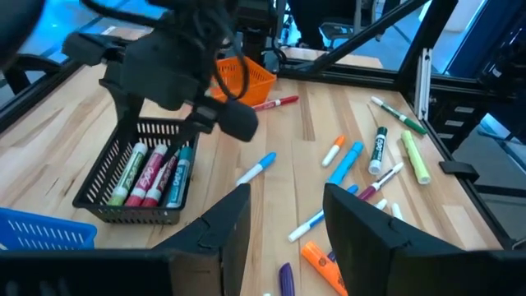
(1) Left/right offset of the pink marker @ column 152, row 168 with respect to the end effector? Tell me briefly.
Solution: Something like 16.1 centimetres to the left.
(2) Which way should I jog the tool to line it up with the orange bin @ column 252, row 98, left or right? Tell me briefly.
Solution: Hmm, left.
(3) What's the left-right separation from the fingertips to the black bin @ column 158, row 130? Answer in a sentence.
Solution: It comes to 16.5 centimetres to the left.
(4) Teleop check — nudging the hand 30 centimetres forward, would it still be short of the orange bin @ column 252, row 98? (Y/N)
Solution: Y
